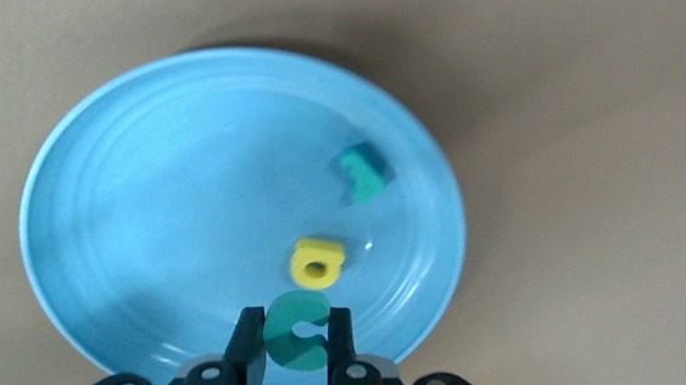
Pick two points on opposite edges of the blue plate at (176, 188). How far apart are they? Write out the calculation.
Actual size: about 18.6 cm
Edges: (21, 235), (457, 187)
Apparent size = sqrt((457 - 21)^2 + (235 - 187)^2) = 439 px
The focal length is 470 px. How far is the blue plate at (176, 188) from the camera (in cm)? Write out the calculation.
Distance = focal length * actual size / apparent size = 470 * 18.6 / 439 = 19.9 cm
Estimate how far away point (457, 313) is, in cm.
26.8
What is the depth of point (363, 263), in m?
0.240
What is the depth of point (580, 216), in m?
0.247
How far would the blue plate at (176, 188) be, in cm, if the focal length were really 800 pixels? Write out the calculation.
Distance = focal length * actual size / apparent size = 800 * 18.6 / 439 = 33.9 cm
